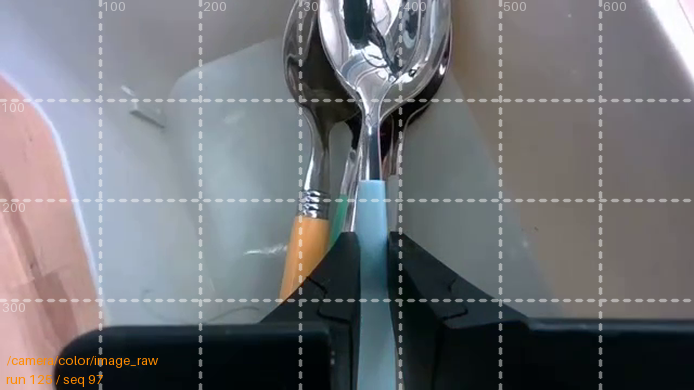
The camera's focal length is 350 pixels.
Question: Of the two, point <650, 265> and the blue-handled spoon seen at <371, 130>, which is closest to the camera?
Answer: the blue-handled spoon seen at <371, 130>

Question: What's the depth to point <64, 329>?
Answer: 14.5 cm

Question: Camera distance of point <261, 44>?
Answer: 15.6 cm

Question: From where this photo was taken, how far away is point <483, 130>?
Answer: 14.7 cm

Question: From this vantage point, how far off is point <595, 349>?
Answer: 3.5 cm

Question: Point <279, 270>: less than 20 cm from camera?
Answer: yes

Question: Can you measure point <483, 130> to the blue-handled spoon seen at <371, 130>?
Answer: 6.4 cm

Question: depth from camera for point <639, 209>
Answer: 14.0 cm

